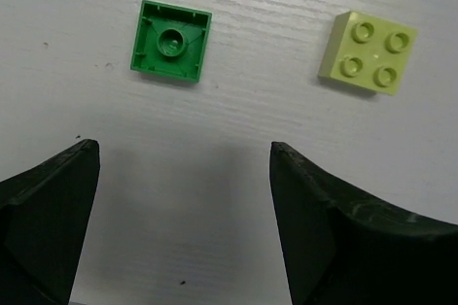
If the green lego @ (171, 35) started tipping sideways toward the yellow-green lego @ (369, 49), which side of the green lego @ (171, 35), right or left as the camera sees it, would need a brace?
Right

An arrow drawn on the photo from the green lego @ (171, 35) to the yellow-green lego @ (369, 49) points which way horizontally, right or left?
Right

